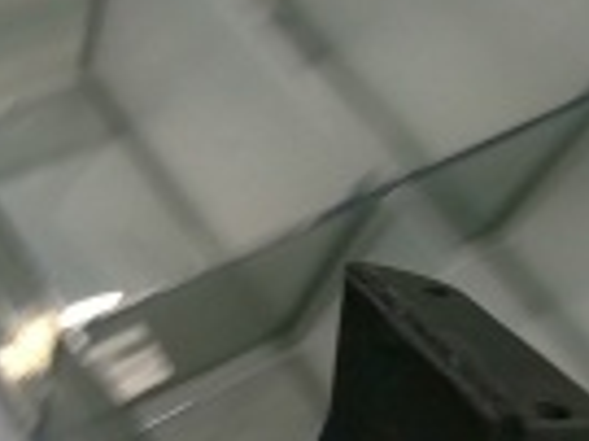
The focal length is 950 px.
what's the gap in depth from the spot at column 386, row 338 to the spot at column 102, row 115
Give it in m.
0.088
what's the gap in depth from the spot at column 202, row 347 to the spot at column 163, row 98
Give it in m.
0.031
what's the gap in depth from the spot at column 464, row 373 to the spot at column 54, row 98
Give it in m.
0.094
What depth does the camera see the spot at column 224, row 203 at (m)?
0.171
